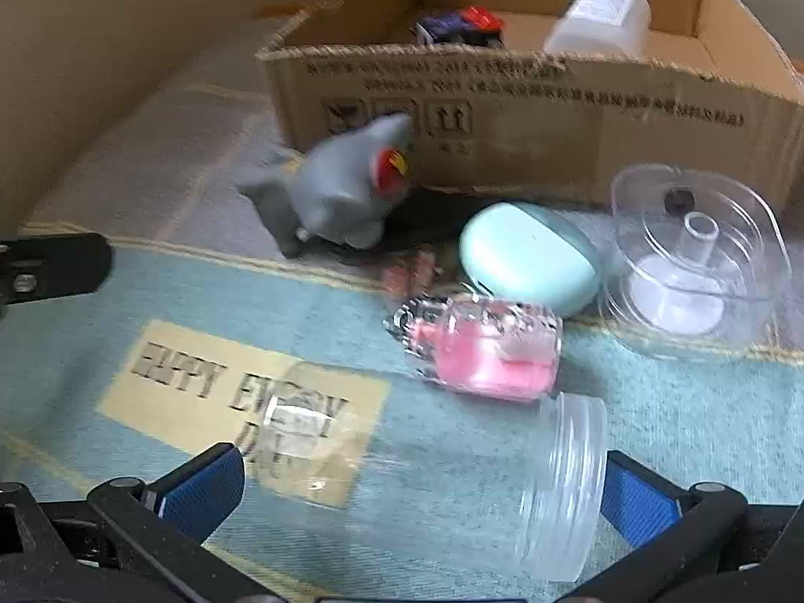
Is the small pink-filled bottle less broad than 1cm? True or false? false
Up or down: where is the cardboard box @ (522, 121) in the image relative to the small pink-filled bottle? up
